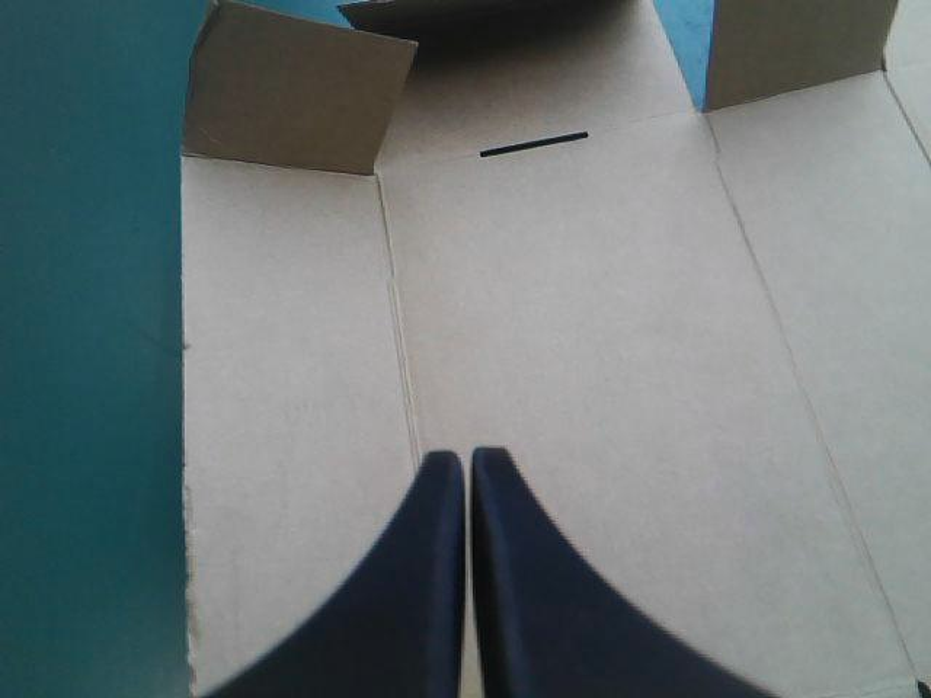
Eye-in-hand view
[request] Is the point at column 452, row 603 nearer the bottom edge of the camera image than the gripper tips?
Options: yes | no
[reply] yes
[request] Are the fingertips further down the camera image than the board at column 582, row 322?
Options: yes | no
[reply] yes
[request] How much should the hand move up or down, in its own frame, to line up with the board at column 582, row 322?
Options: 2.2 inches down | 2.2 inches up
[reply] 2.2 inches down
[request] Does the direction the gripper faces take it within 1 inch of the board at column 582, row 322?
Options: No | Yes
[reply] No
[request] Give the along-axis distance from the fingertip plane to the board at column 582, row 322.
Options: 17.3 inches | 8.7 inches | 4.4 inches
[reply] 8.7 inches
